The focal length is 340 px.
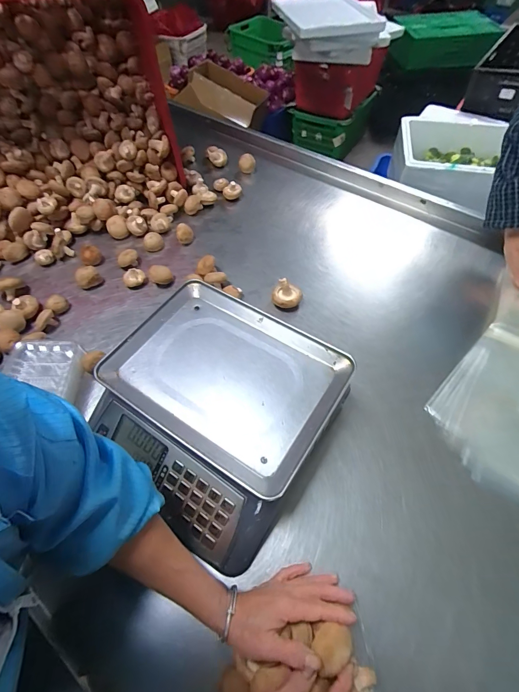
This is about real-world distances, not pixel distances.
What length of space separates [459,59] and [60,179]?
2.354m

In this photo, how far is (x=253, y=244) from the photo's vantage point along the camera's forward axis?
0.816 m

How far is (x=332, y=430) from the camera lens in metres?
0.571

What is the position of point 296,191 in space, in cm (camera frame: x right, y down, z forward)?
(9.9, -41.4, 90.9)

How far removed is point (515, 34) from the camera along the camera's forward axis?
6.221 feet

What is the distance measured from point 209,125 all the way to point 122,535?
1168mm

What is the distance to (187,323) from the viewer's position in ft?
1.859

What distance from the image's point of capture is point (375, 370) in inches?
24.79

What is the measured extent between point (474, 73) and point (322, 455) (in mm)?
2200

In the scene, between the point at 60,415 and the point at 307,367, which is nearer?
the point at 60,415

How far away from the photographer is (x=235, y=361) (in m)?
0.529

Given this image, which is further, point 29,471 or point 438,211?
point 438,211

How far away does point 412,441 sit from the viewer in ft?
1.833

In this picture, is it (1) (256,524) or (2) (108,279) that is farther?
(2) (108,279)

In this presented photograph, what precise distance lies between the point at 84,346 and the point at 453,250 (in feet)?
2.789

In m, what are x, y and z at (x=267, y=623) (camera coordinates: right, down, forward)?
(0.009, 0.303, 0.369)

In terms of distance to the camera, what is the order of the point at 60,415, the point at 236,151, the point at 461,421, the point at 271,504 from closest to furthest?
the point at 60,415 < the point at 271,504 < the point at 461,421 < the point at 236,151

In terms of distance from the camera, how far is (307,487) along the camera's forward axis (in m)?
0.522

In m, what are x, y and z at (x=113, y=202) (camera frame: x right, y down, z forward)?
(-0.357, -0.351, 0.830)

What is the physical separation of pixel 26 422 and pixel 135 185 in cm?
79.0

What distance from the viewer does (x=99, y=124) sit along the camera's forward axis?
806mm

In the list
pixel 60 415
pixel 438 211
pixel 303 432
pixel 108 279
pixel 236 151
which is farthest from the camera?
pixel 236 151

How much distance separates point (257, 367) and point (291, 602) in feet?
0.974
